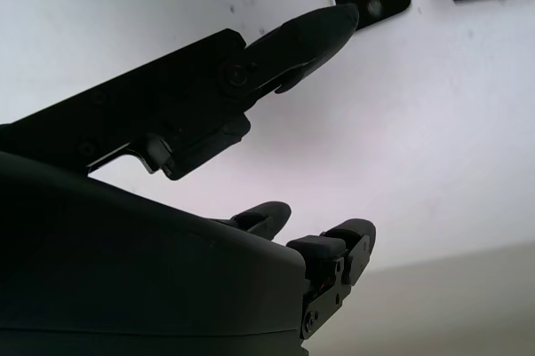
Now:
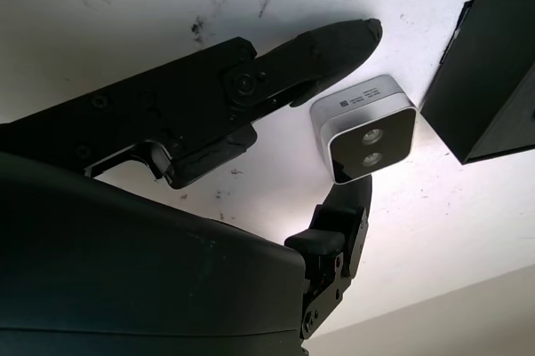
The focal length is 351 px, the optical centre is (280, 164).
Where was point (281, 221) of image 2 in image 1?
[298, 97]
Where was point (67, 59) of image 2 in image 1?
out of view
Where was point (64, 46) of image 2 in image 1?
out of view
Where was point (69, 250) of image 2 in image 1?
on the gripper
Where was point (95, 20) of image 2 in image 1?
out of view
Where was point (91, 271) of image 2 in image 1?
on the gripper
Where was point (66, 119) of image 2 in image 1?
on the gripper
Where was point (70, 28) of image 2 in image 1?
out of view
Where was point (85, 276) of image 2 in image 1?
on the gripper
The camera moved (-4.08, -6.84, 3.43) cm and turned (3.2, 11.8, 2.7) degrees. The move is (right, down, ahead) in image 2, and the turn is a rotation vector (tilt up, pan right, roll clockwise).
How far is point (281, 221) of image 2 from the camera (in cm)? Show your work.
Same point in image 1: (298, 97)
Lens distortion: small
Corrected for the turn = (298, 97) rotated by (-3.2, -11.8, -2.7) degrees = (223, 117)
Disparity in y = 117 - 221 = -104 px
Pixels from centre = 117 - 164 = -47 px
Depth = (focal length * move down - pixels from centre * move ahead) / disparity = (351 * (-6.84) - (-47) * 3.43) / (-104) = (-2400.84 - (-161.21)) / (-104) = -2239.63 / (-104) = 21.5 cm
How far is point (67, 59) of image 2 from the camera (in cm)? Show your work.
Same point in image 1: out of view, so can't triangulate
Depth: about 10.2 cm
